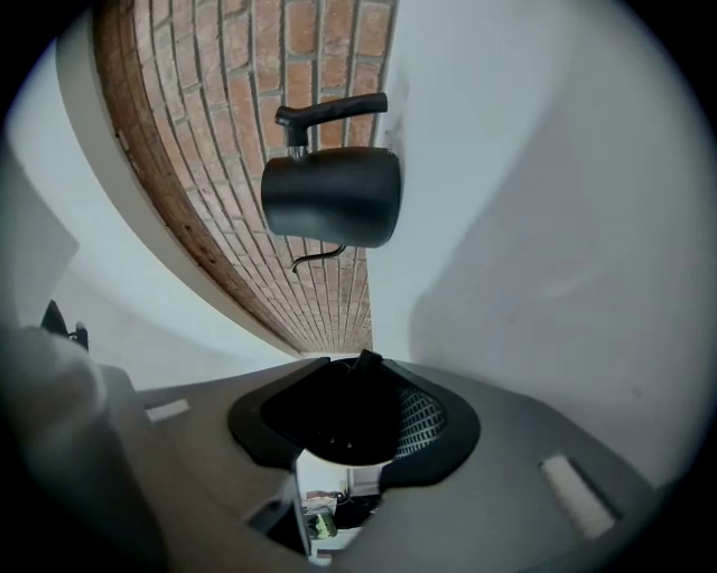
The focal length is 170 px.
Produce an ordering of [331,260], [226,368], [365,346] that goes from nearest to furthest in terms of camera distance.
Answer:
1. [331,260]
2. [365,346]
3. [226,368]

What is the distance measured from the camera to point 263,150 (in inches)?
11.13

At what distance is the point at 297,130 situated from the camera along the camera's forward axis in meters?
0.135

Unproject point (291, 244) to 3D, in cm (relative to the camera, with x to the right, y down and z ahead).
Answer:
(-21.6, -12.4, 53.7)

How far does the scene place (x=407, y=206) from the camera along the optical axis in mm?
148

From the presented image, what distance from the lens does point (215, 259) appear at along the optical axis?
57.9 cm

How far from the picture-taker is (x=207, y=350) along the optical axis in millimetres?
2352

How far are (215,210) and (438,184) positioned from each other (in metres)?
0.579

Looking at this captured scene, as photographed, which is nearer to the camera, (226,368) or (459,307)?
(459,307)

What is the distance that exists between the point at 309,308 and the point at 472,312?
1.002 meters

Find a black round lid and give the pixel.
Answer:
(337, 420)

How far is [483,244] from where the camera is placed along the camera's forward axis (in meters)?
0.063

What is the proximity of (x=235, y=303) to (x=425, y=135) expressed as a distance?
1106 millimetres

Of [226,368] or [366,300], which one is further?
[226,368]

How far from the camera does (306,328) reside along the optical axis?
53.74 inches

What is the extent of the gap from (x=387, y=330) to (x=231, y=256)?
66.3 cm

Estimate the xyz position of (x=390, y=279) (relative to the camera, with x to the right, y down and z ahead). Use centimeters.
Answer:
(4.3, -0.3, 21.0)

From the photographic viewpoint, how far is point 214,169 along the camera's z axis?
29.4cm
